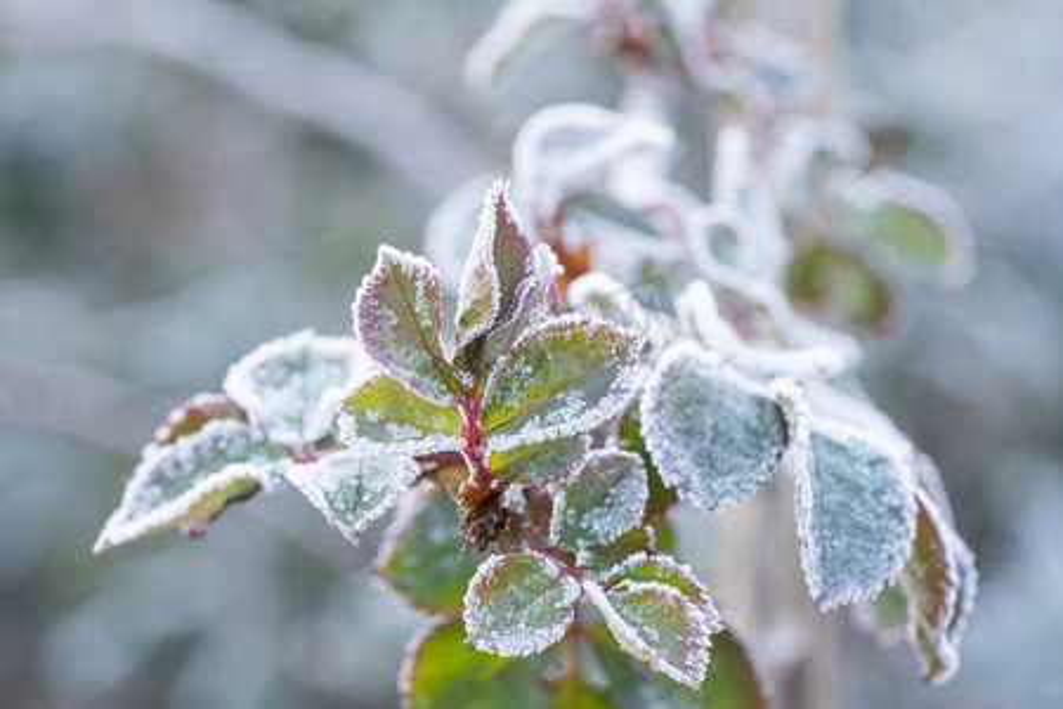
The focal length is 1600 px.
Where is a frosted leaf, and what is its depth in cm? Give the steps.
Pixel: (936, 592)
Edge pixels: (922, 492), (938, 681)
Size in pixels = sqrt((938 - 922)^2 + (681 - 492)^2) = 190 px
Actual size ≈ 2.7 cm
Distance from the camera = focal length * actual size / size in pixels = 1600 * 2.7 / 190 = 22.7 cm
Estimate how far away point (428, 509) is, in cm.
24.2
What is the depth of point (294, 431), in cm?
22.7
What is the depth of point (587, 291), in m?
0.236
